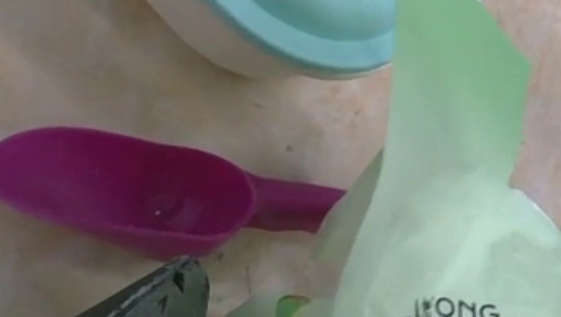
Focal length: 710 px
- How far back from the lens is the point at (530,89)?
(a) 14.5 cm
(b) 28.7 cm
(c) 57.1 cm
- c
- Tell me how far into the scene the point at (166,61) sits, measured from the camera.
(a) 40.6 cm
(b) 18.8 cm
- a
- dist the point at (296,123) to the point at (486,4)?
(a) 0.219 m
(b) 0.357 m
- a
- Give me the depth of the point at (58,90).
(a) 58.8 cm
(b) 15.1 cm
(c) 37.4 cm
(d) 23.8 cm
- c
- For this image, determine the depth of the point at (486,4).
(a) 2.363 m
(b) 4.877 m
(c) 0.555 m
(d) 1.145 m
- c
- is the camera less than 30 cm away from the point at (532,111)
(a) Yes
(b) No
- b
